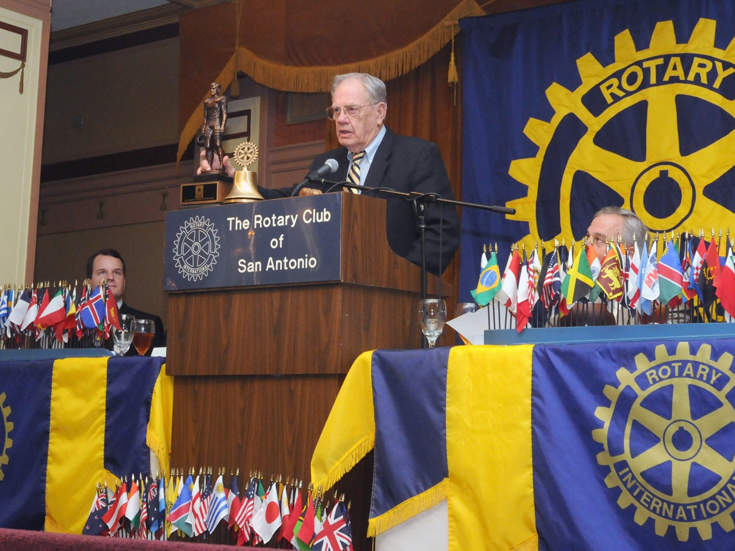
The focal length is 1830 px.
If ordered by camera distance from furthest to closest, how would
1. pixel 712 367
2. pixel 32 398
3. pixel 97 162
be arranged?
pixel 97 162, pixel 32 398, pixel 712 367

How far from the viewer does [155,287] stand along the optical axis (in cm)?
1388

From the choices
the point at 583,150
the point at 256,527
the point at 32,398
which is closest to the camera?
the point at 256,527

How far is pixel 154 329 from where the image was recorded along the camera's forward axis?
6504mm

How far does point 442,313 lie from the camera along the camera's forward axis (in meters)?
4.93

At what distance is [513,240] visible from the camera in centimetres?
987

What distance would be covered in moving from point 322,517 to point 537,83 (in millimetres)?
5564

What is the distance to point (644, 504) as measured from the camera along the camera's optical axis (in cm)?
389

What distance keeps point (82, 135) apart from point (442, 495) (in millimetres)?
11284

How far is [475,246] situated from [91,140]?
5.89 meters

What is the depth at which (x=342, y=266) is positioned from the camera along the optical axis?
473cm

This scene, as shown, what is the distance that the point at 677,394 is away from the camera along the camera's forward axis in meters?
3.91

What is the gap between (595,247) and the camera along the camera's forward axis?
4609 millimetres

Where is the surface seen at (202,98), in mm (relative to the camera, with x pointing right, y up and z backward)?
(-1083, 1157, -12000)

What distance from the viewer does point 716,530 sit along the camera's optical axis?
12.2 feet

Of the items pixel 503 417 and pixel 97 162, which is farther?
pixel 97 162

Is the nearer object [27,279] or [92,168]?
[27,279]

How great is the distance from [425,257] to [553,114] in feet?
15.0

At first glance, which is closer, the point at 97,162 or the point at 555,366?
the point at 555,366

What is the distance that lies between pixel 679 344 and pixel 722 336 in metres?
0.09

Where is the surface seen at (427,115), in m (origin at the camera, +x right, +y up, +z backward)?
(0.36, 0.94, -10.79)

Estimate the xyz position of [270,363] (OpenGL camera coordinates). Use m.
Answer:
(-0.26, -0.24, -4.93)

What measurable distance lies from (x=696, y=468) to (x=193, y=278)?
1915 millimetres
